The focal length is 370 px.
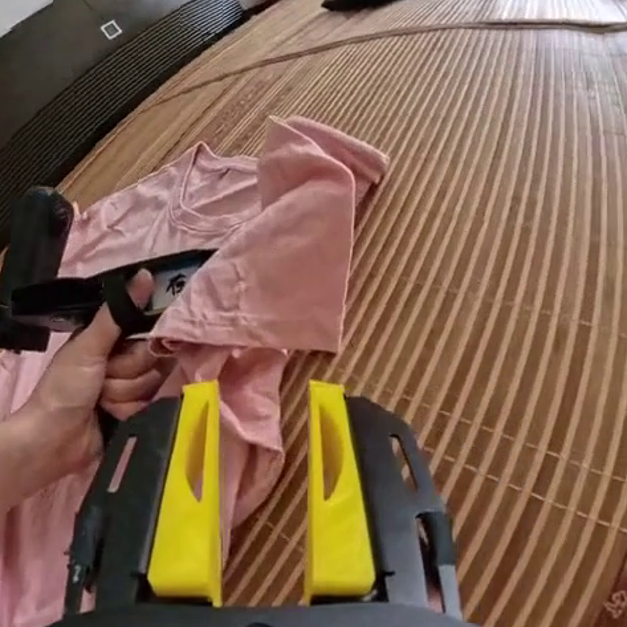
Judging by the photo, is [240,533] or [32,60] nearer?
[240,533]

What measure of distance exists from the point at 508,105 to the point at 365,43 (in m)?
0.356

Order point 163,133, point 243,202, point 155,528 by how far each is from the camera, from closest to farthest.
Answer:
point 155,528
point 243,202
point 163,133

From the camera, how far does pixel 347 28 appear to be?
63.7 centimetres

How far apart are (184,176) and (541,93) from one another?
43.0 cm

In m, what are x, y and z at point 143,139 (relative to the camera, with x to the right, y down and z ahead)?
(-0.367, -0.396, 0.733)

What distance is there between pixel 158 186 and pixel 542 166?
473 millimetres

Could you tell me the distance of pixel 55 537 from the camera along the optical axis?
20.9cm

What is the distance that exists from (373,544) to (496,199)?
0.813ft

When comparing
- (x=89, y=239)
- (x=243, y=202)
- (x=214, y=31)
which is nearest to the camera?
(x=243, y=202)

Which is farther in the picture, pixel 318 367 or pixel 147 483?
pixel 318 367

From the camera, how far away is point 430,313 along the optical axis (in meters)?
0.212

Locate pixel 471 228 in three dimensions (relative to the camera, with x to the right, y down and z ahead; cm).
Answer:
(10.5, -5.7, 23.6)

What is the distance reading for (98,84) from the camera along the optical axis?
1.247 meters

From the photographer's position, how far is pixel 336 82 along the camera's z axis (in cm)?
47.2

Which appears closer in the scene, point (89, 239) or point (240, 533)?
point (240, 533)

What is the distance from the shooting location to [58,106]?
114.5 cm

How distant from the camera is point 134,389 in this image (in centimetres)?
21.7

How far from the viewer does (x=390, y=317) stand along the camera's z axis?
0.727ft

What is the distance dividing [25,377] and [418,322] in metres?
0.421

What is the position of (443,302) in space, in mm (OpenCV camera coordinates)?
(75, -7, 211)

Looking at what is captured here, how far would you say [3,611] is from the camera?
0.179 m

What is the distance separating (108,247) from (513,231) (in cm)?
46.9
